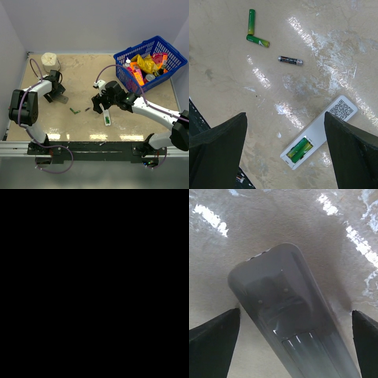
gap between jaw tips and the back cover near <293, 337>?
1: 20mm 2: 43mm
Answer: 1: 20mm
